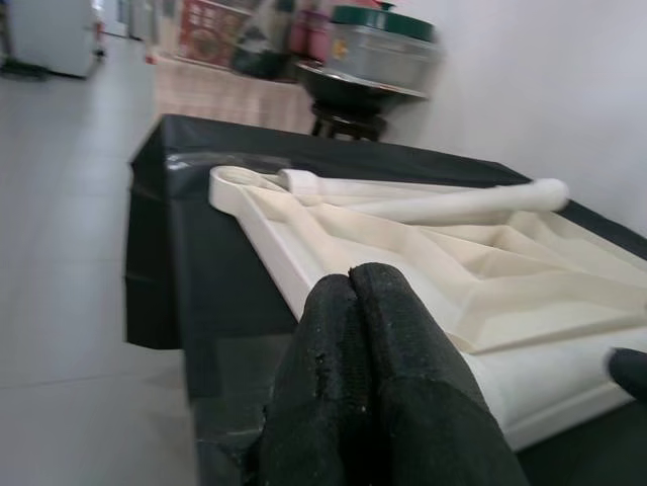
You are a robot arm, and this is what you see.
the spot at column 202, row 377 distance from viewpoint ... 27 cm
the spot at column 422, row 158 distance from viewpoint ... 86 cm
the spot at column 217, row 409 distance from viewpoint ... 25 cm
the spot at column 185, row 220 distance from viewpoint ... 43 cm
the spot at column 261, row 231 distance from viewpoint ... 40 cm
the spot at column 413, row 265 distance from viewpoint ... 43 cm
